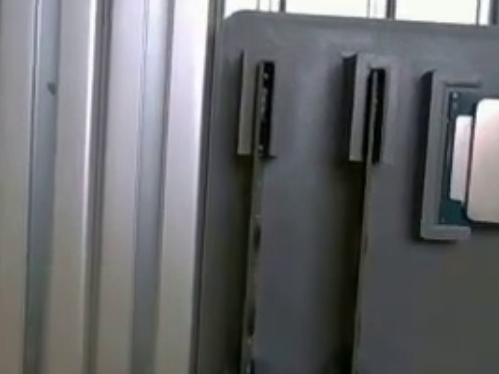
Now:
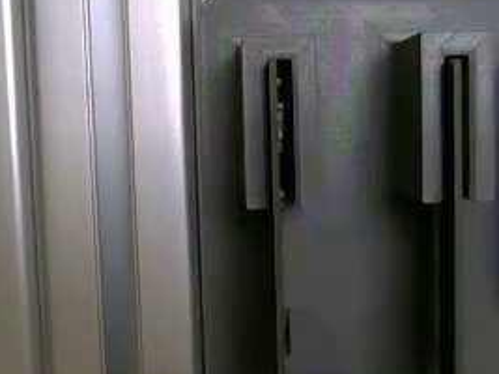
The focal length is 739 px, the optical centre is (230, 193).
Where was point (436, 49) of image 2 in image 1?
[365, 64]
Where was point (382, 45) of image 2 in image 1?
[338, 58]
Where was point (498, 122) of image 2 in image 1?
[410, 117]
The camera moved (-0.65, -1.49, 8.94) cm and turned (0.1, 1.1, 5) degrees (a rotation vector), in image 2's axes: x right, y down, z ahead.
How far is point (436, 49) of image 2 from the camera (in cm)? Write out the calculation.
Same point in image 1: (365, 64)
Lens distortion: small
Without the rotation = (365, 64) rotated by (-0.1, -1.1, -5) degrees = (339, 55)
Disparity in x = 339 - 436 = -97 px
Pixels from centre = 339 - 230 = 109 px
Depth = (focal length · move right - pixels from centre · move ahead) / disparity = (739 · (-0.65) - 109 · 8.94) / (-97) = (-480.35 - 974.46) / (-97) = -1454.81 / (-97) = 15.0 cm
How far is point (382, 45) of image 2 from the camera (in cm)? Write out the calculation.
Same point in image 1: (338, 58)
Lens distortion: small
Without the rotation = (338, 58) rotated by (-0.1, -1.1, -5) degrees = (311, 51)
Disparity in x = 311 - 382 = -71 px
Pixels from centre = 311 - 230 = 81 px
Depth = (focal length · move right - pixels from centre · move ahead) / disparity = (739 · (-0.65) - 81 · 8.94) / (-71) = (-480.35 - 724.14) / (-71) = -1204.49 / (-71) = 17.0 cm
